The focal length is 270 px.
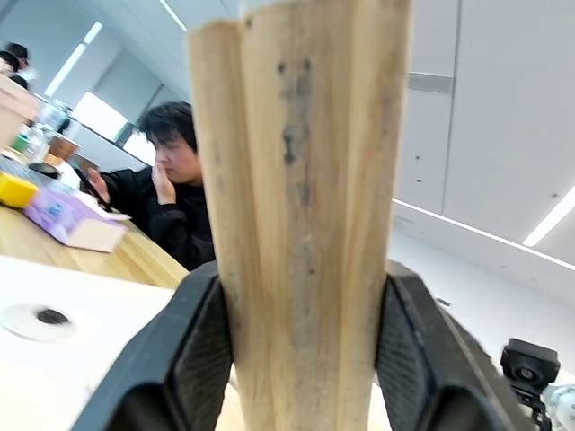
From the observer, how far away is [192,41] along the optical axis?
62mm

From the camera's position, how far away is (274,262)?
2.70 inches

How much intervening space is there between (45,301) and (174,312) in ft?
0.969

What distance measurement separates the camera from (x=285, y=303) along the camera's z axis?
0.071 m

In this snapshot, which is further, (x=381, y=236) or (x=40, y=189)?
(x=40, y=189)

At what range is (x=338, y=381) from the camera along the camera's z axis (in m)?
0.079

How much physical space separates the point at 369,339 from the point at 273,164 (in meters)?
0.053

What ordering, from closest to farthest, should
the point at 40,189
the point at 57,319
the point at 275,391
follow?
the point at 275,391
the point at 57,319
the point at 40,189

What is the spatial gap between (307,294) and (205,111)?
5.1 cm

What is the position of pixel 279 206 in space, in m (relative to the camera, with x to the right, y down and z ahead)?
(-0.004, -0.007, 0.065)

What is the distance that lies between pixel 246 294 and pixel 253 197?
0.085 ft

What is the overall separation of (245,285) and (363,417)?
0.057 meters

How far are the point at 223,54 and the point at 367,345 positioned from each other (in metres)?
0.081

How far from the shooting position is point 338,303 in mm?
70

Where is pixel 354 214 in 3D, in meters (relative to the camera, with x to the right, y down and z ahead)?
(0.014, -0.005, 0.065)

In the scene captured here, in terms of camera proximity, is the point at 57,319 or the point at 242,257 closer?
the point at 242,257

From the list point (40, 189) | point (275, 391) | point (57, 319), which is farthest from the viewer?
point (40, 189)

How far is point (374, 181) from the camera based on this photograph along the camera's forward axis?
0.063 m

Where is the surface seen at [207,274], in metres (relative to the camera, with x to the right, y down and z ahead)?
(-0.025, 0.011, 0.077)

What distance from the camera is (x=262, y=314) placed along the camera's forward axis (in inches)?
2.90

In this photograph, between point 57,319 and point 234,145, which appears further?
point 57,319

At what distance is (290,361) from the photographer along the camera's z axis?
0.254 ft

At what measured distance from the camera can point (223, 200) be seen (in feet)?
0.224
